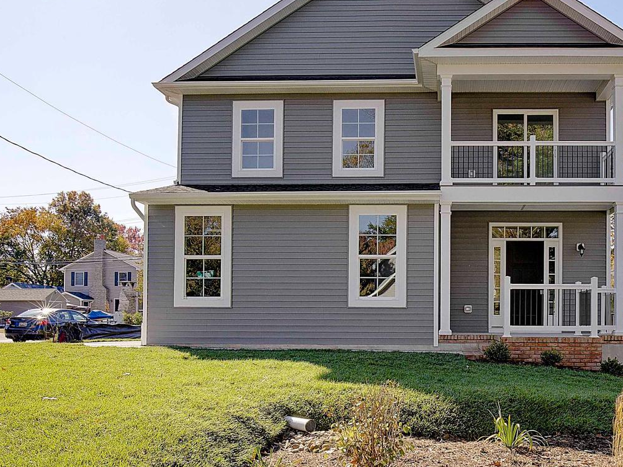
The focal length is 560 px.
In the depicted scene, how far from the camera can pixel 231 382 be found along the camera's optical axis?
8051 mm

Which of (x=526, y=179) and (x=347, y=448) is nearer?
(x=347, y=448)

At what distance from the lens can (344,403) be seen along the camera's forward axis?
269 inches

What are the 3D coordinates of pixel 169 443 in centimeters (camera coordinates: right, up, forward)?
(-126, -193, 526)

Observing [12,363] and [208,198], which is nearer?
[12,363]

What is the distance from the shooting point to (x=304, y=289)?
41.9 ft

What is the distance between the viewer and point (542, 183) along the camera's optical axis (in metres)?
12.0

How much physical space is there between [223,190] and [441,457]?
9.84m

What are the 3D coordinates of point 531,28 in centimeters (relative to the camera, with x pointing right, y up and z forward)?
(493, 455, 1230)

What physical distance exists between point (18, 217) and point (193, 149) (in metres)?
53.2

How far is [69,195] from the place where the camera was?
6393 cm

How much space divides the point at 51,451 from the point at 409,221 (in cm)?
876

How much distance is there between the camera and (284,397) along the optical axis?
7.01 meters

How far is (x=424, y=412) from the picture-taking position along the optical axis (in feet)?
21.2

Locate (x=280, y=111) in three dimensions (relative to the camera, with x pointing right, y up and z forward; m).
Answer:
(-0.63, 2.97, 14.68)

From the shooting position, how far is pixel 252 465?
5004 mm

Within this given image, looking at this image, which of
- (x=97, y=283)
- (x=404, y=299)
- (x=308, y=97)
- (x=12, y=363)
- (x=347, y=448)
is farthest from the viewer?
(x=97, y=283)

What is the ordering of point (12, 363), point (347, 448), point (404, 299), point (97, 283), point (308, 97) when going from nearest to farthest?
point (347, 448) → point (12, 363) → point (404, 299) → point (308, 97) → point (97, 283)

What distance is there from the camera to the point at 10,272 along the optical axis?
202ft

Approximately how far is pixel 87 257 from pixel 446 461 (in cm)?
5313

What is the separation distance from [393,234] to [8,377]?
24.3 ft

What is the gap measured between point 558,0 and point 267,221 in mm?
8042

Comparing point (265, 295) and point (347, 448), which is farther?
point (265, 295)
